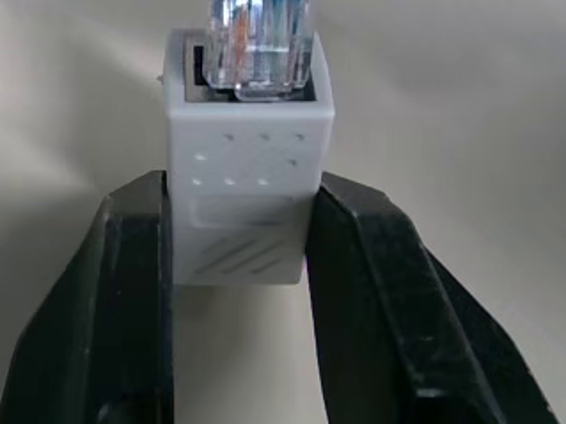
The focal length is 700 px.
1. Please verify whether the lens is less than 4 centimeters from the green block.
green block not found
